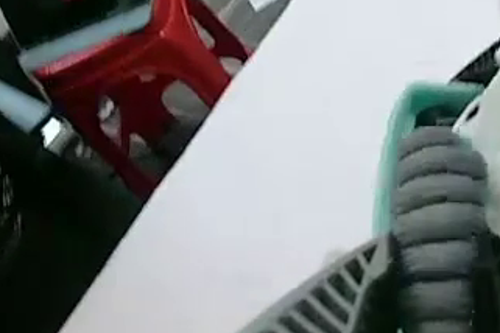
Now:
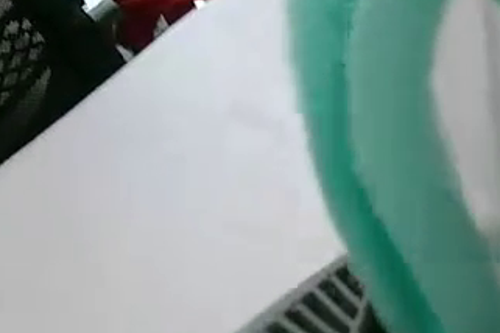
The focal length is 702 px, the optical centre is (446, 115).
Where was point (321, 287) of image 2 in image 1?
on the gripper
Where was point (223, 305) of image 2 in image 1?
out of view
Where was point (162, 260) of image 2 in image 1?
out of view
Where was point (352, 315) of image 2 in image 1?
on the gripper
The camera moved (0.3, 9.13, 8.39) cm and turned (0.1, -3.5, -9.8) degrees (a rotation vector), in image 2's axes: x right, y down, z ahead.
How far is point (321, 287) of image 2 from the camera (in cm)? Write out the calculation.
In image 1: it moves with the camera, so can't triangulate
Depth ≈ 11.2 cm
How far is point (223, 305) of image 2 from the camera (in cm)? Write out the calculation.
In image 1: out of view, so can't triangulate
Depth ≈ 29.8 cm
